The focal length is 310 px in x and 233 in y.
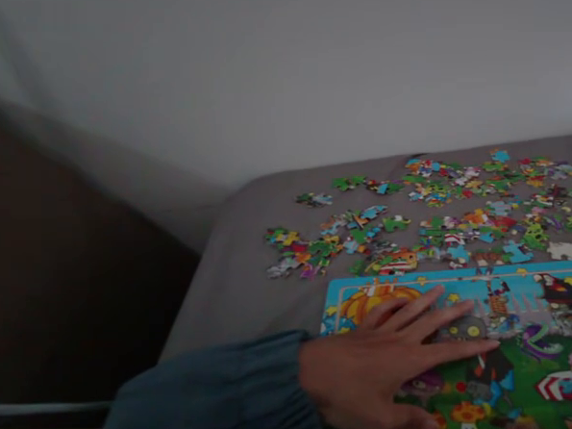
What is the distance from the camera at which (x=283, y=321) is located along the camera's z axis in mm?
337

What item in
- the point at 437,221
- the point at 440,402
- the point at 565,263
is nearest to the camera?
the point at 440,402

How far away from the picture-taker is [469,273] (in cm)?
29.5

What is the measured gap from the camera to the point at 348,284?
1.131 ft

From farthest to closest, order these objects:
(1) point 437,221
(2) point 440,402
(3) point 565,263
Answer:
(1) point 437,221 > (3) point 565,263 > (2) point 440,402

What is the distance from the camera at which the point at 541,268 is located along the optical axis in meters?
0.26

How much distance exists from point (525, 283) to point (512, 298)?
0.089 feet

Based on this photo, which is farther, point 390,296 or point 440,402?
point 390,296

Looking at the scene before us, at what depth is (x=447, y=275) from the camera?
0.31m

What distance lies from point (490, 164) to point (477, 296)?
0.28 m

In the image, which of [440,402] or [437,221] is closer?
[440,402]

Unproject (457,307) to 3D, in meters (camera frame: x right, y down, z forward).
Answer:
(0.152, 0.119, 0.262)

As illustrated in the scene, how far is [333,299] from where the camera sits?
33.7cm

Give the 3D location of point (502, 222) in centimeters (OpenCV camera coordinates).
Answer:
(25.6, 1.8, 32.2)

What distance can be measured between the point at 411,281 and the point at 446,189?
0.19m

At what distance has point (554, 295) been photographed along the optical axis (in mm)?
240

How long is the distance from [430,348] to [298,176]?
37.2 cm

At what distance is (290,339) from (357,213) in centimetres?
22.6

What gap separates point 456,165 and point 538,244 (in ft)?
0.68

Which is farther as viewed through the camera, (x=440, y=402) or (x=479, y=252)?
(x=479, y=252)

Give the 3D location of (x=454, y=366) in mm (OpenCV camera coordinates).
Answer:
(134, 173, 241)

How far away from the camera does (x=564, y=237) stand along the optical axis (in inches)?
10.81

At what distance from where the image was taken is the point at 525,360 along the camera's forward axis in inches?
8.56
